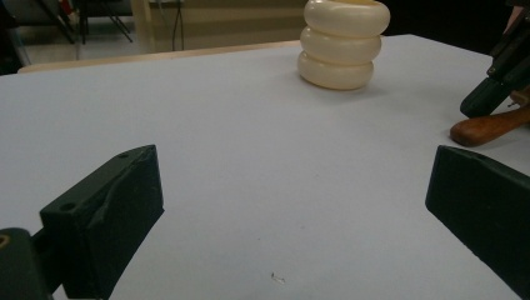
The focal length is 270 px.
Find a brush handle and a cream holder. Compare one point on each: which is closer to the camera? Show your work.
Brush handle: pixel (478, 130), depth ≈ 25.4 cm
Cream holder: pixel (346, 21), depth ≈ 30.3 cm
Depths: 25.4 < 30.3
Closer to the camera: brush handle
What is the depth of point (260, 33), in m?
1.586
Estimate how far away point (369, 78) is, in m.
0.355
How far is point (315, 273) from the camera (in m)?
0.144
